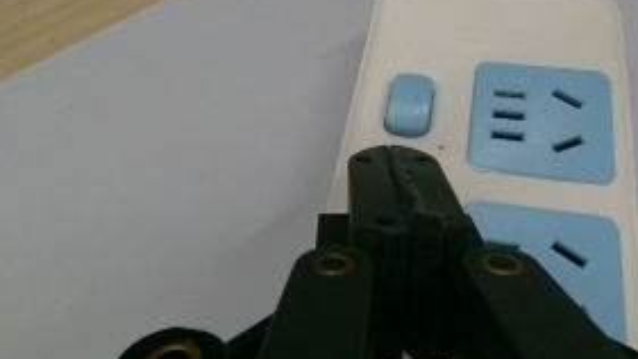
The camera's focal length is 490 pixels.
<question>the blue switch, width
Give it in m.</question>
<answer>Approximately 0.012 meters.</answer>
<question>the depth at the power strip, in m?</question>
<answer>Approximately 0.138 meters.</answer>
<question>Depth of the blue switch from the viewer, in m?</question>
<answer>Approximately 0.128 meters.</answer>
